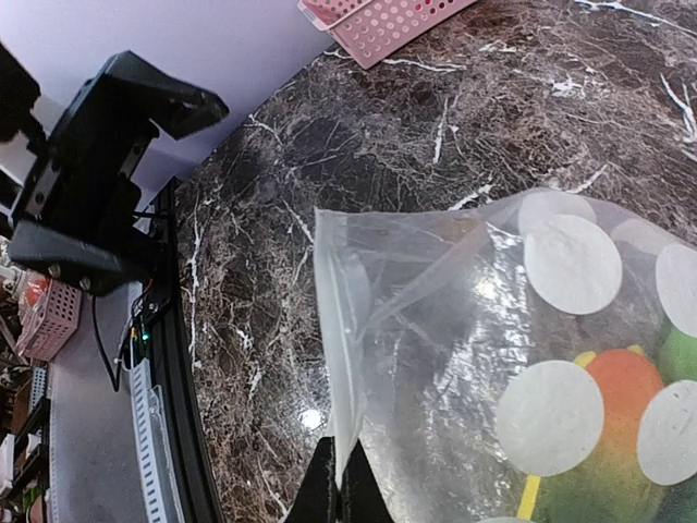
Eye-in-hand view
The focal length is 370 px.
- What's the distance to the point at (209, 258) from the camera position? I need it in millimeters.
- ~439 mm
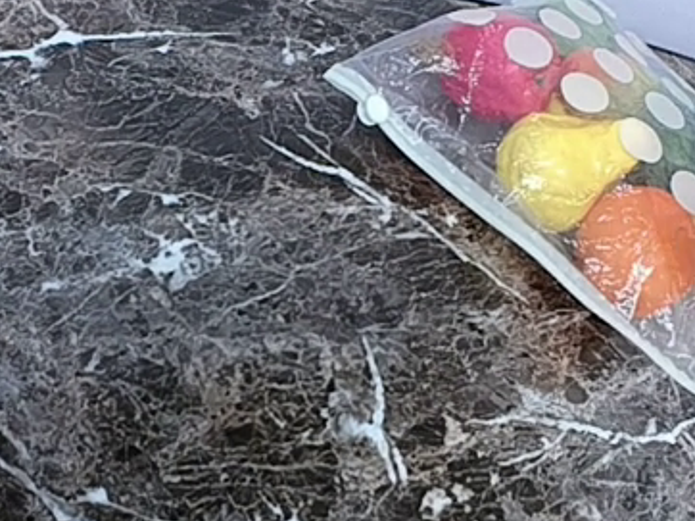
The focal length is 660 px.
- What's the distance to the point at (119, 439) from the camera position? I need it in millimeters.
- ~241 mm
